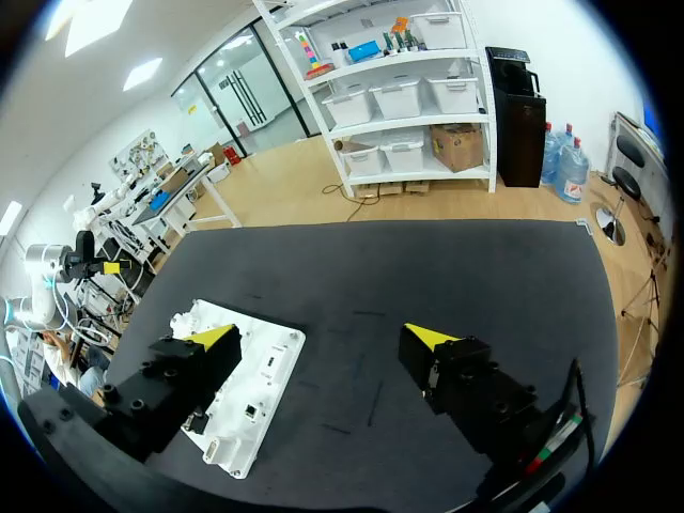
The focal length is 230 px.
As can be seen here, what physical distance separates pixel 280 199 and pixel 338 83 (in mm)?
1195

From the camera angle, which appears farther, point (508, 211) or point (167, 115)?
point (167, 115)

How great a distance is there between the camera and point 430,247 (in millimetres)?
319

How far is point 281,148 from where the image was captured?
3.251m

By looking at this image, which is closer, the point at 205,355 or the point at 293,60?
the point at 205,355

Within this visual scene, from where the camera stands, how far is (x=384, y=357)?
0.242m

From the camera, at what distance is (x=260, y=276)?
1.396 feet

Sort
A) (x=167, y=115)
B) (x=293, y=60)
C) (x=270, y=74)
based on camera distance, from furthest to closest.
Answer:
(x=167, y=115) → (x=270, y=74) → (x=293, y=60)

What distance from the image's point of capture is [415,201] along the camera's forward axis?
1431 mm

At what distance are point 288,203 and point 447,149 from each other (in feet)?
4.595

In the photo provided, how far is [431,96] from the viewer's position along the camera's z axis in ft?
3.618

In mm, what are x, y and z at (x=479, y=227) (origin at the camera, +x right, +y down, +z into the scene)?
(237, -37, 302)

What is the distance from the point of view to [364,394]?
0.219 meters

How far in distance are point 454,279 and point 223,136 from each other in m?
4.200

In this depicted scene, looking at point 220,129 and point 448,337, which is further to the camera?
point 220,129

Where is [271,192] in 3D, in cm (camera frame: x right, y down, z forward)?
(-61.0, -60.7, 228.0)

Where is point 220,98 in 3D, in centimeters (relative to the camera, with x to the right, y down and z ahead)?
(-179.2, -249.1, 277.4)

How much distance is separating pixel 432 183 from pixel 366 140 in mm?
572

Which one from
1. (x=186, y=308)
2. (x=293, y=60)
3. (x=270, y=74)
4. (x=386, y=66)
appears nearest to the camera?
(x=186, y=308)

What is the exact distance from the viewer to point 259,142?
3345mm

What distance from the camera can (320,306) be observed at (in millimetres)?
329

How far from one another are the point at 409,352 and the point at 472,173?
1.515 metres

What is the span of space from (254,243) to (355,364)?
368 mm
